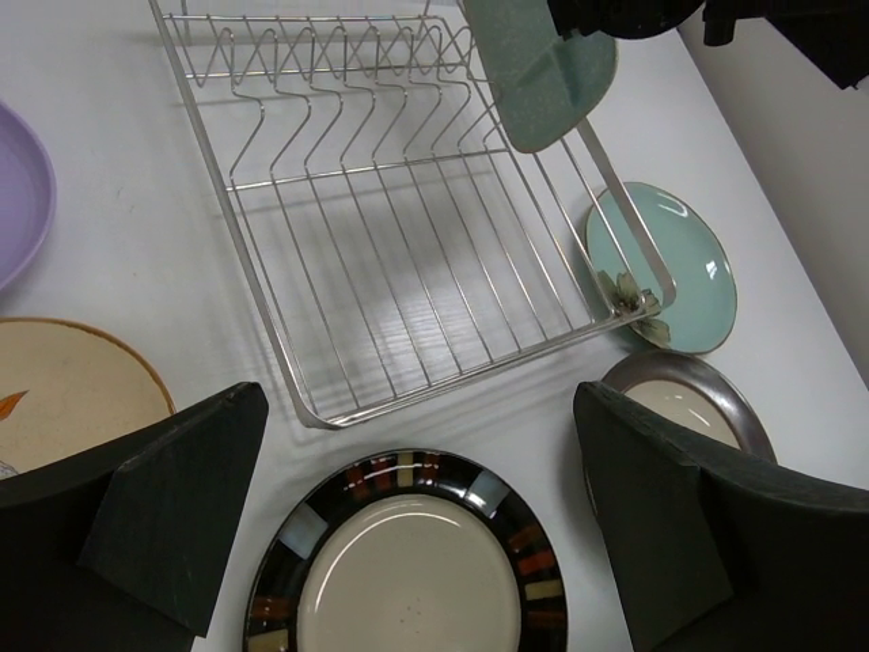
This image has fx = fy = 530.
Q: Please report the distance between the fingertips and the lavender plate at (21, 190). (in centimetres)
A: The gap is 37.5 centimeters.
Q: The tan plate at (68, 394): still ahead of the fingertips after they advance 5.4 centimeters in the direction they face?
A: yes
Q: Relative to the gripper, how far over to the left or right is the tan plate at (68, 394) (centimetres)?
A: 22.9 centimeters to the left or so.
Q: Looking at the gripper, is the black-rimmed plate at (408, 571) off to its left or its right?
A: I'm going with left.
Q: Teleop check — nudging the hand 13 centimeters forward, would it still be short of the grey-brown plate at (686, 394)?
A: yes
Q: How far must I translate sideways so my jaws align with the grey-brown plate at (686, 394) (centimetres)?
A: Just about 24.4 centimeters to the right.
